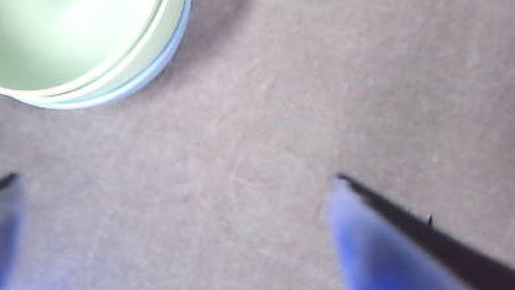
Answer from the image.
| the green bowl seen at (42, 8) side relative to gripper (left/right) | left |
| the green bowl seen at (42, 8) distance along gripper axis | 24.1 cm |
